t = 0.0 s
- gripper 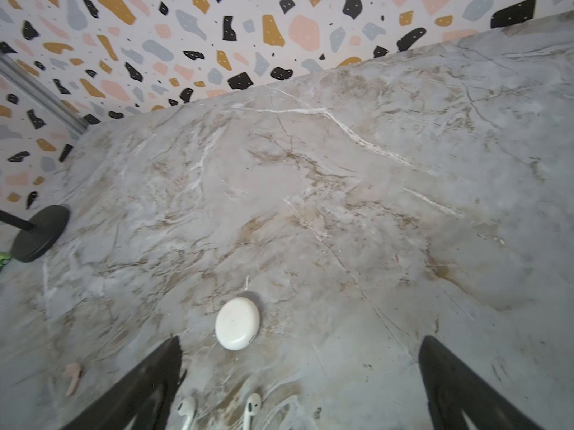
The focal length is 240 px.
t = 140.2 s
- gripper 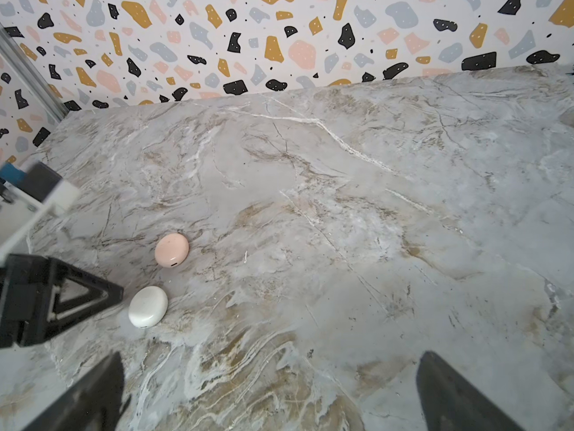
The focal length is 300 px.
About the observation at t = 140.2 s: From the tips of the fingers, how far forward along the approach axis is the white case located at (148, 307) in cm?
roughly 23.0cm
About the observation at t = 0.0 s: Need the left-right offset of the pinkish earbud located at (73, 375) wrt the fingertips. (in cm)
left: 28.9cm
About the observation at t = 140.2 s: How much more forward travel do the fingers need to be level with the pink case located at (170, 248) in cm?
roughly 29.4cm
